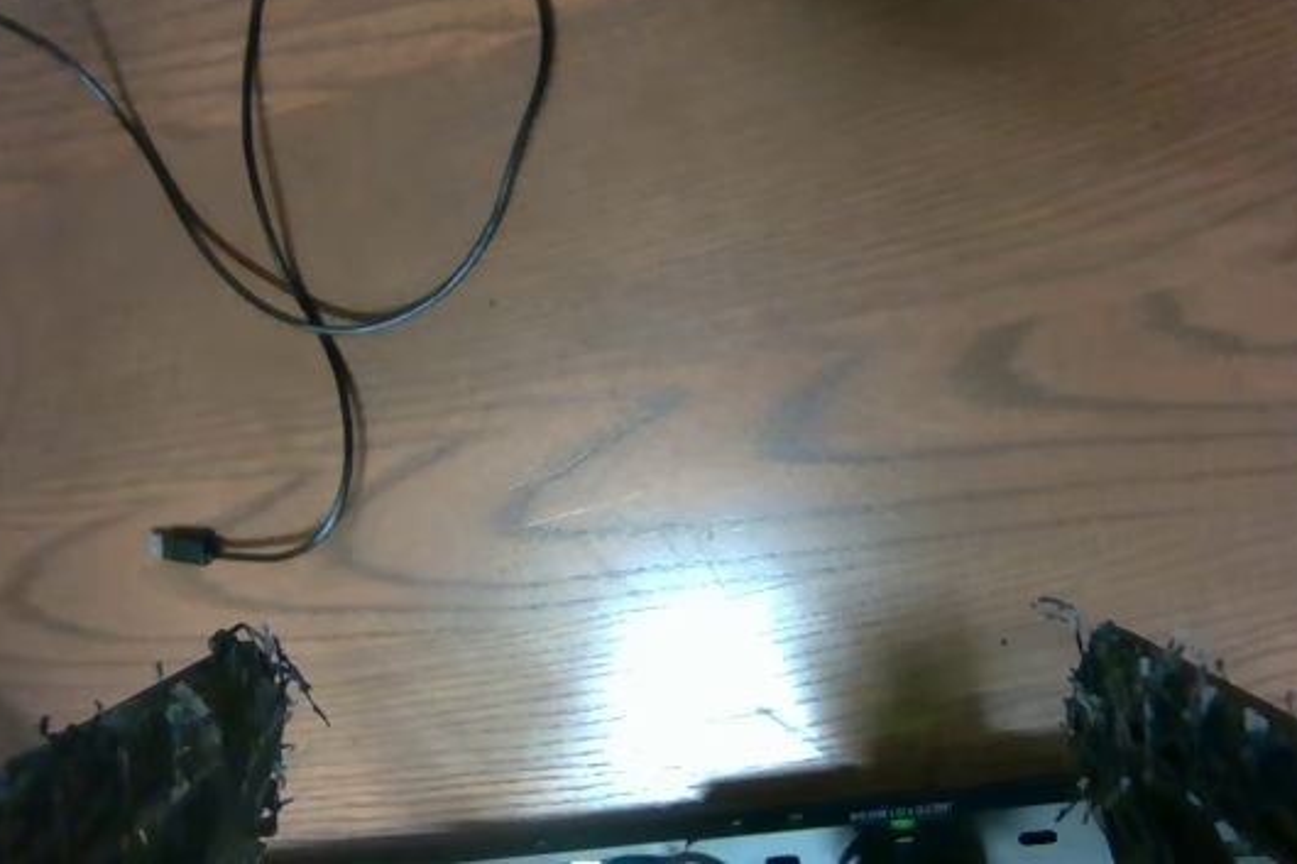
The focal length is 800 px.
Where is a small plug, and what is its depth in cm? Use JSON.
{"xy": [179, 544], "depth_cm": 42.1}
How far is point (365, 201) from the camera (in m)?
0.393
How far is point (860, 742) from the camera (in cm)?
37.5
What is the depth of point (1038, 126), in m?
0.338
